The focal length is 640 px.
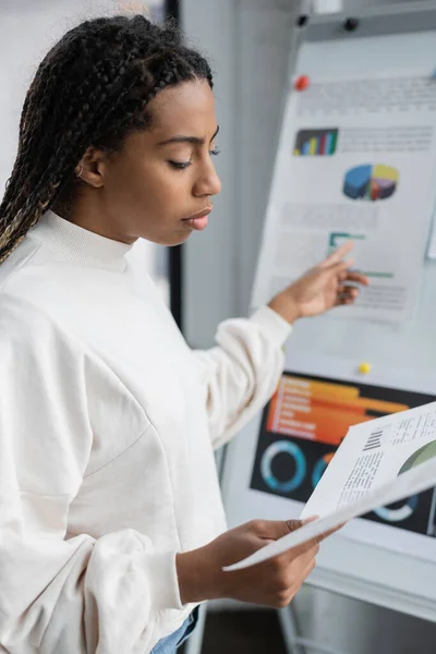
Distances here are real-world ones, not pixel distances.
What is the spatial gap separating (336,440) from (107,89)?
72cm

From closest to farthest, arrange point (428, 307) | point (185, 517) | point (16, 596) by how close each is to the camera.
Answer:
point (16, 596), point (185, 517), point (428, 307)

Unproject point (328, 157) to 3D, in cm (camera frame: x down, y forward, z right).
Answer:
(-32, 120, 21)

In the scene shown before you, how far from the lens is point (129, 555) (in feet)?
2.12

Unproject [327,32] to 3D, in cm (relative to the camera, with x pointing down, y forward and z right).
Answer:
(-56, 122, 21)

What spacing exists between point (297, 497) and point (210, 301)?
798 millimetres

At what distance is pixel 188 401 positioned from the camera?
798 millimetres

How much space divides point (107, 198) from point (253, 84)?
107 centimetres

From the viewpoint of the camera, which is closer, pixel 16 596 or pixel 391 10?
pixel 16 596

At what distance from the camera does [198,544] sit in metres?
0.78

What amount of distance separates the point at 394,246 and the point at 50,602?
797 mm

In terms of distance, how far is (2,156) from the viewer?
1.71 meters

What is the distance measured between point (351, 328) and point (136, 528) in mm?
602

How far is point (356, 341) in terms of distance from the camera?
3.84ft

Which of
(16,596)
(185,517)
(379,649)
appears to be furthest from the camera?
(379,649)

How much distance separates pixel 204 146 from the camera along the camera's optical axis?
0.71 m

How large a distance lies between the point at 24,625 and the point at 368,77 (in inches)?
40.3

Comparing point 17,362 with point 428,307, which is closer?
point 17,362

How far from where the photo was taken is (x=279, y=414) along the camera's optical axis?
3.93 feet

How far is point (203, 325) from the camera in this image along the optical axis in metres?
1.84

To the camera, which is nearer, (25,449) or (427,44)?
(25,449)

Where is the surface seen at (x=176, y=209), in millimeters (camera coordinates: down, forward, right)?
(-130, 710, -46)

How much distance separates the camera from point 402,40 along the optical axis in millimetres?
1144
